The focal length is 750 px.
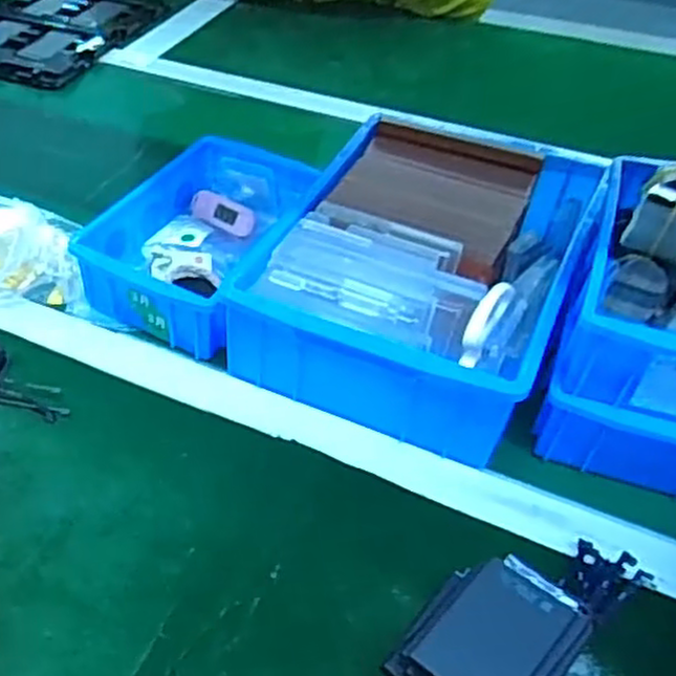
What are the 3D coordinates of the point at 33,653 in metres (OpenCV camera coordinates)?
(-0.164, 0.171, 0.371)

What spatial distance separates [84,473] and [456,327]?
0.886 ft

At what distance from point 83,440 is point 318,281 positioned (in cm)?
19.6

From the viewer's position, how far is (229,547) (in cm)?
44.2

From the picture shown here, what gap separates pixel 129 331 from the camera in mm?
586

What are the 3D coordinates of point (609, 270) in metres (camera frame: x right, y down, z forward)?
(0.158, -0.036, 0.499)

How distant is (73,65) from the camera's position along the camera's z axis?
3.039ft

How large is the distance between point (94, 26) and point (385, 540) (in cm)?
85.3

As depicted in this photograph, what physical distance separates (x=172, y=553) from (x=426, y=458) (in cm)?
18.3

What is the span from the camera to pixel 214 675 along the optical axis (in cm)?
37.8

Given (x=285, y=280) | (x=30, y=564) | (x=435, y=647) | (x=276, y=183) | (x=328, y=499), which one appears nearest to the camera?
(x=435, y=647)

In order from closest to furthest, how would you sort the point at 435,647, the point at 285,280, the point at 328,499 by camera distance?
1. the point at 435,647
2. the point at 328,499
3. the point at 285,280

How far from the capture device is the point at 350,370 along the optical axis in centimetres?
50.2

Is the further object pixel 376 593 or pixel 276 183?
pixel 276 183

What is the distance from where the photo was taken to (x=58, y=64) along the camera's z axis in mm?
929

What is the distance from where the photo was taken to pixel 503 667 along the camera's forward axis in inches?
14.39

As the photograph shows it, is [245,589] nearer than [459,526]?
Yes

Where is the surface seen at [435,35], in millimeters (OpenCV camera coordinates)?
(118, -394, 1096)

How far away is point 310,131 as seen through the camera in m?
1.036

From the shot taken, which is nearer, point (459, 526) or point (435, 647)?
point (435, 647)

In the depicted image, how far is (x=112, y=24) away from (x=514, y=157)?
0.636 meters

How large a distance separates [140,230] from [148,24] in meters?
0.540

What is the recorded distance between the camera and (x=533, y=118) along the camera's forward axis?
1596mm
